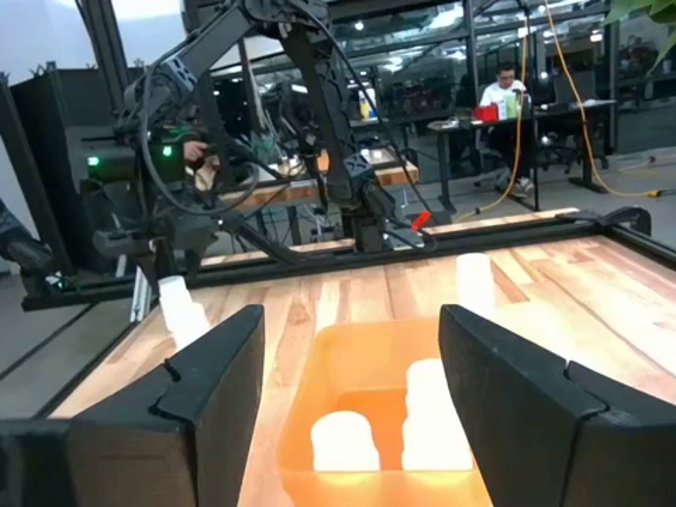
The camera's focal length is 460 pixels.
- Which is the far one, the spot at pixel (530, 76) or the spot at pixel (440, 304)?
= spot at pixel (530, 76)
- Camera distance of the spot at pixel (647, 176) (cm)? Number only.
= 401.2
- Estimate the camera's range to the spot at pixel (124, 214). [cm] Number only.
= 55.5
